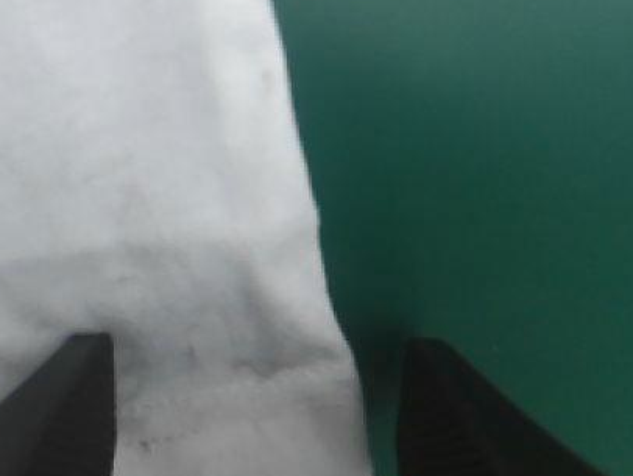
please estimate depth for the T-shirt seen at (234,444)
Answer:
128 millimeters
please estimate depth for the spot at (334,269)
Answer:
115 millimeters
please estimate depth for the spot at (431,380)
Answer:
107 millimeters
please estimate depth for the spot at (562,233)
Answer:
118 millimeters
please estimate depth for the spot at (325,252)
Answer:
113 millimeters
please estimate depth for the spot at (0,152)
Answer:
94 millimeters
